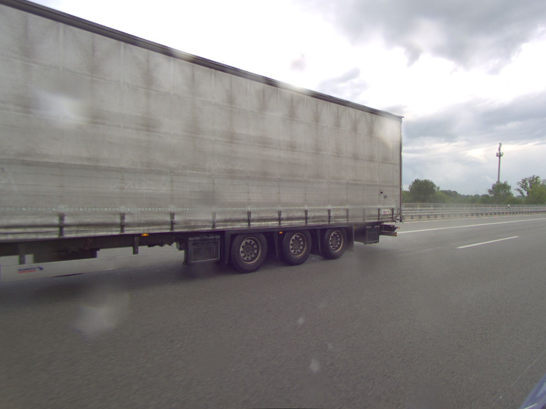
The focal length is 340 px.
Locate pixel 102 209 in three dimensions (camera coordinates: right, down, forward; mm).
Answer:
(-2529, 63, 5172)

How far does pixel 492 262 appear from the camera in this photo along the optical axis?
7.83m

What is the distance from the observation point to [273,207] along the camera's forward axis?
714 centimetres

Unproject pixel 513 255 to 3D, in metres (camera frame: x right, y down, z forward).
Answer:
(6.45, 1.32, 8.82)

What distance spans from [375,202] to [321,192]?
2.19 metres

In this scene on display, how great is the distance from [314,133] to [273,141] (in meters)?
1.26

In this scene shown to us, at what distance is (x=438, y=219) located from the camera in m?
25.4

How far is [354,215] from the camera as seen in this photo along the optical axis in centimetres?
884

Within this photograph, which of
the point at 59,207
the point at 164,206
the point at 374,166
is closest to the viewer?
the point at 59,207

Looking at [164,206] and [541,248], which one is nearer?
[164,206]

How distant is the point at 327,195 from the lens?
811cm

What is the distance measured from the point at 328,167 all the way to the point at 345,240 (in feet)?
6.38

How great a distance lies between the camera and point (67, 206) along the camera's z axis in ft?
16.1

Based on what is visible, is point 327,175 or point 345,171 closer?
point 327,175

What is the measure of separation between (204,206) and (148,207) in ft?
3.21

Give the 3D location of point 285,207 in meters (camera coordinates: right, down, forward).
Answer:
(0.27, 0.05, 7.33)

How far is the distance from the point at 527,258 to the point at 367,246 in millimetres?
4041

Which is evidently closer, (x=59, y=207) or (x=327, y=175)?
(x=59, y=207)

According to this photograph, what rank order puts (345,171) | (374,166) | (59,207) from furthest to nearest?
(374,166) → (345,171) → (59,207)

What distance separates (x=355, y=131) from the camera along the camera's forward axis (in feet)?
29.1

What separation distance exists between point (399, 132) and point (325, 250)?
4.53 meters

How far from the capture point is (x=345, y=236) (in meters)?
8.75

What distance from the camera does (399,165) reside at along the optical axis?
1013cm
